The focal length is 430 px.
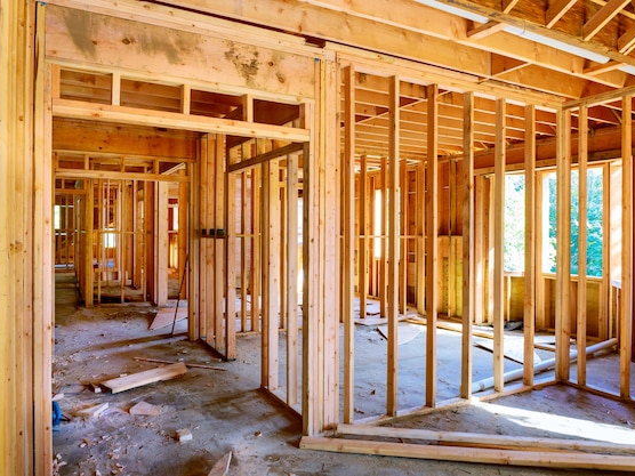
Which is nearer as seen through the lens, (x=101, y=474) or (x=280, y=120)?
(x=101, y=474)

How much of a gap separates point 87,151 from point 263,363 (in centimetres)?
407

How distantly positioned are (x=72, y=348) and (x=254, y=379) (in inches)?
110

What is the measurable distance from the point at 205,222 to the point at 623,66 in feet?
16.1

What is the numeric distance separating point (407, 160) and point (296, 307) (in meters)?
5.57

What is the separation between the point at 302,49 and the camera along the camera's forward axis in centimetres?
317

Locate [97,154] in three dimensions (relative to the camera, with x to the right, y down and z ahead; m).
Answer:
(-3.14, -1.19, 6.24)

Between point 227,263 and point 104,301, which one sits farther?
point 104,301

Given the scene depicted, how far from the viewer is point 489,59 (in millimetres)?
3931

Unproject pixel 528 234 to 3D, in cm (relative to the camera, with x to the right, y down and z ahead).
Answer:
(219, -4, 449)

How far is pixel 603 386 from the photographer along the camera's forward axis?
4500 millimetres

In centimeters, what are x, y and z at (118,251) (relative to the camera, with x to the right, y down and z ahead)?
(-521, 36, 1142)

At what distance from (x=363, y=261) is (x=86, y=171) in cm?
492

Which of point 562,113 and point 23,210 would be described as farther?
point 562,113

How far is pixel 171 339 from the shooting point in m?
6.34

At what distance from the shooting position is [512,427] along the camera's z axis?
138 inches

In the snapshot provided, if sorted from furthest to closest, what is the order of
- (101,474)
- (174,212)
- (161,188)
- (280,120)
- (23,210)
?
(174,212)
(161,188)
(280,120)
(101,474)
(23,210)

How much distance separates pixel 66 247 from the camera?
13.6 metres

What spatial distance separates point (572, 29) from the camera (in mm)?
3125

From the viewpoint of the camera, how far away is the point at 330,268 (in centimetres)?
337

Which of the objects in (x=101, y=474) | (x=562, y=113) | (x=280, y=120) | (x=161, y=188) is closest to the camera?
(x=101, y=474)

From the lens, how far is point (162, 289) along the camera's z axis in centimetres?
880

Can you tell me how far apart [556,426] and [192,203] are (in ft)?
16.3
